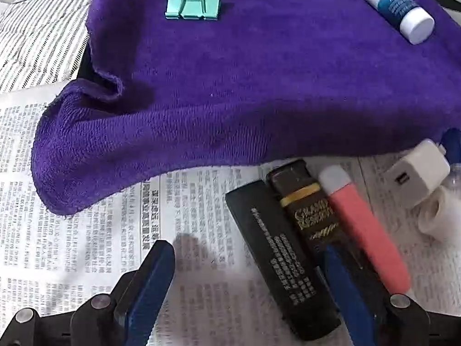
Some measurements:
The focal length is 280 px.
After turning the printed photo 360 degrees, which side of the green clip is the white bottle at (399, 9) on, right or left? right
If the arm must approach the green clip from the side without crossing over the white bottle at (399, 9) in the image, should it come from the left or right? left
